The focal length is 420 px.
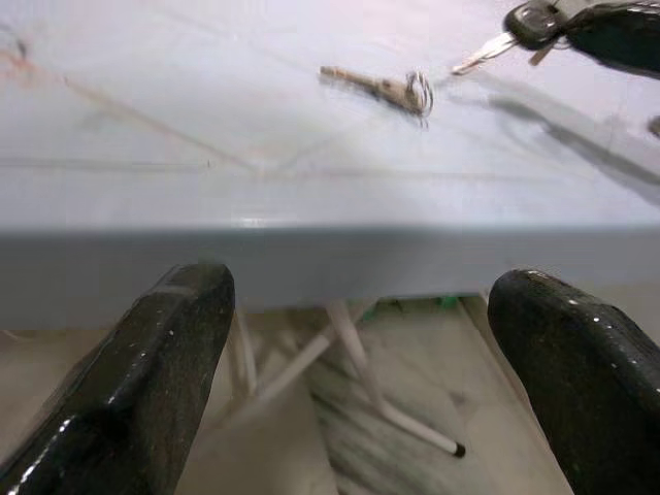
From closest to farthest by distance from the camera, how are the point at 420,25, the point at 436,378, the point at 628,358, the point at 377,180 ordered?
the point at 628,358, the point at 377,180, the point at 420,25, the point at 436,378

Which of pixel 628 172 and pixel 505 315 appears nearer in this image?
pixel 505 315

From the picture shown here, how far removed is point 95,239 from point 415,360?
935 mm

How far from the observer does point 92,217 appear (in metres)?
0.122

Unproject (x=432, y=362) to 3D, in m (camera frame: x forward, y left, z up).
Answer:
(0.981, -0.235, -0.271)

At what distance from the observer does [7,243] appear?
11.3 centimetres

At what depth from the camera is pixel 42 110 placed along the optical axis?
157 millimetres

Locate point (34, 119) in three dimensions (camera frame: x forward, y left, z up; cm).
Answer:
(15.1, 11.0, 4.8)

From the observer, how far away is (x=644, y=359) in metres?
0.062

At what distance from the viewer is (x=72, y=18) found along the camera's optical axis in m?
0.228

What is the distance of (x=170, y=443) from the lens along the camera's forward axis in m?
0.066

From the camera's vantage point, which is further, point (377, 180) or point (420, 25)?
point (420, 25)

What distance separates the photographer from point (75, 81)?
17.7cm

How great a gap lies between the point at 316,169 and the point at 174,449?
0.120 m

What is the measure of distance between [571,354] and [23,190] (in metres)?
0.150

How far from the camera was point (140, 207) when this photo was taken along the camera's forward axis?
5.10 inches

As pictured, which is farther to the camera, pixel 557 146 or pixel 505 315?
pixel 557 146

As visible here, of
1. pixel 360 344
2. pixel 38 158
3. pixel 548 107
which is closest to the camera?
pixel 38 158

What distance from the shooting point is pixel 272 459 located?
0.798m

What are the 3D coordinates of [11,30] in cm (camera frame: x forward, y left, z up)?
(20.0, 15.7, 10.6)

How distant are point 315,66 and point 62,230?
183mm

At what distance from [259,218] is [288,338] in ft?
2.764

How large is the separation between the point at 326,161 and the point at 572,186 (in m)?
0.127
